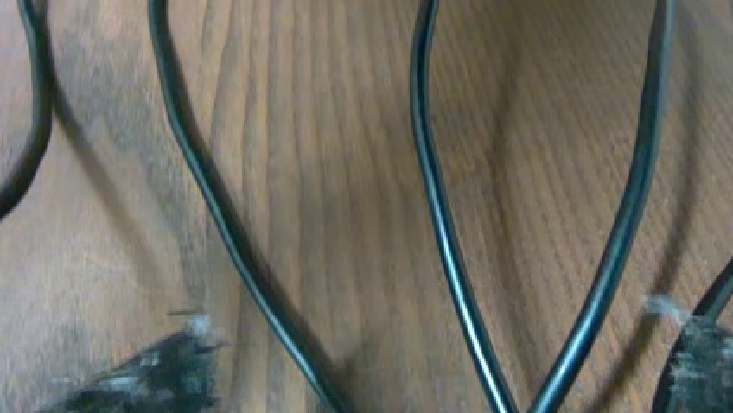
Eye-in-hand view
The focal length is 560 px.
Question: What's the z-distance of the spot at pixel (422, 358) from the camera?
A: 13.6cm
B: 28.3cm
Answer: A

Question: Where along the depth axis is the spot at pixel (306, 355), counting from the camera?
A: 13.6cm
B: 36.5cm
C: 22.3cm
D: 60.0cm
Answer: A

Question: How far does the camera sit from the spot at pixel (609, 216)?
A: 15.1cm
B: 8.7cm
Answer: A

